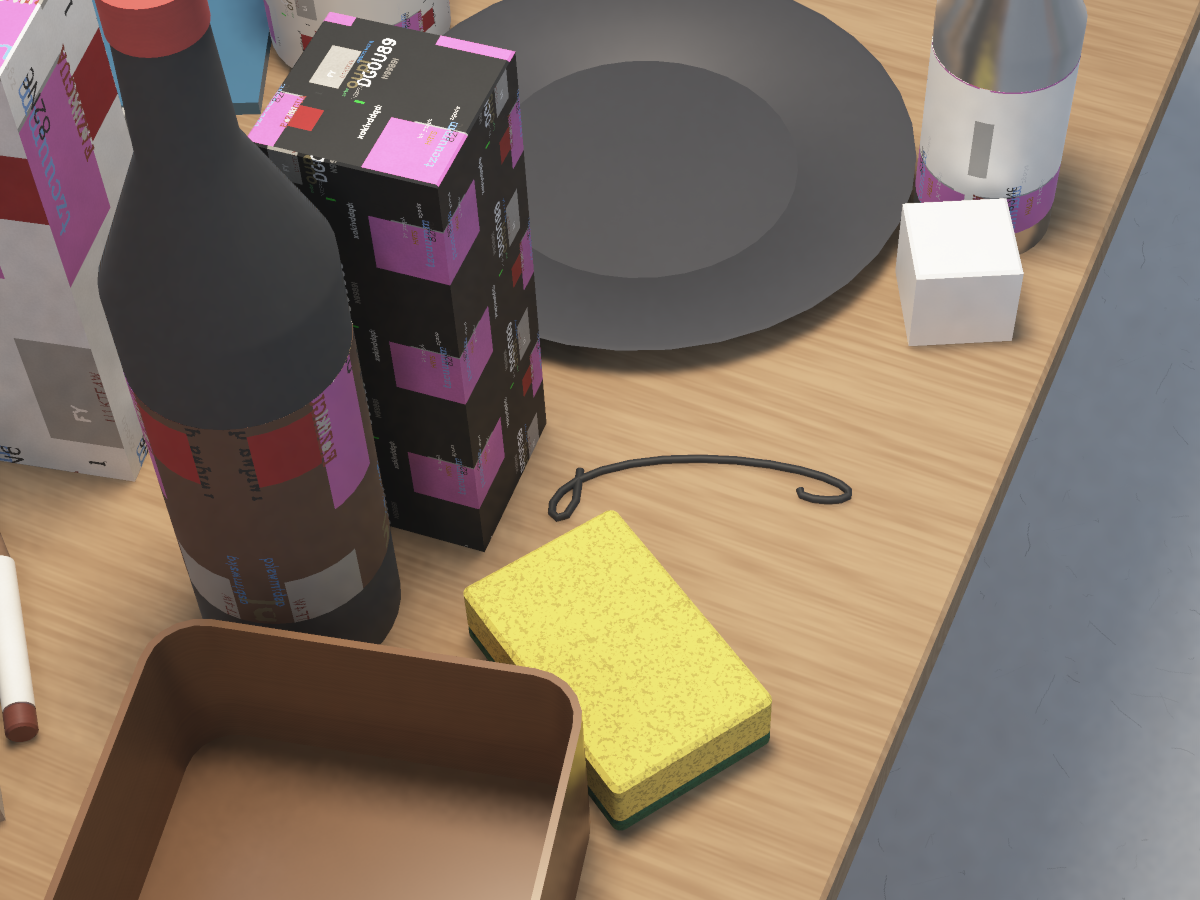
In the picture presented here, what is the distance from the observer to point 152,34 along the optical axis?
57.7 centimetres

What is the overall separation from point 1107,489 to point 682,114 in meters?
0.752

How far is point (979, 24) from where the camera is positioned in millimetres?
826

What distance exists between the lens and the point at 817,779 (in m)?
0.758

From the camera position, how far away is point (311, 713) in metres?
0.752

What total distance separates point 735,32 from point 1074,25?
0.682ft

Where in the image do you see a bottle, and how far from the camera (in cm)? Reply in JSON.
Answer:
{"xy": [240, 349], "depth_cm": 64.6}

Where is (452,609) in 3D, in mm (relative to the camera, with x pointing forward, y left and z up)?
(809, 56, -61)

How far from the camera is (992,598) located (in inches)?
61.16

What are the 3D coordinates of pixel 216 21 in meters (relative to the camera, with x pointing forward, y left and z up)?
(1.019, 0.184, 0.206)

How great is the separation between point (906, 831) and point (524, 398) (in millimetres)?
714

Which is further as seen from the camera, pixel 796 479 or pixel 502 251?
pixel 796 479

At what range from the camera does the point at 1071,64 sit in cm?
84.1

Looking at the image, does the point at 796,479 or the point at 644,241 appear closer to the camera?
the point at 796,479

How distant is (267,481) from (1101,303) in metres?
1.164

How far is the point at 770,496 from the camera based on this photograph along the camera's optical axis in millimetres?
838

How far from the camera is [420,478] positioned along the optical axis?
801 mm

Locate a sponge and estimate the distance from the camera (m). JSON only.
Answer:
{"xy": [624, 664], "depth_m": 0.757}

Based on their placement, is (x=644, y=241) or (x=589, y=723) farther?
(x=644, y=241)
